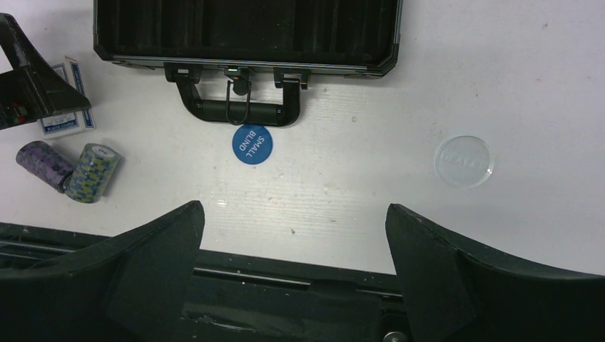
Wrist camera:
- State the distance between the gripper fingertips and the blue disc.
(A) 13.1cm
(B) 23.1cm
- (B) 23.1cm
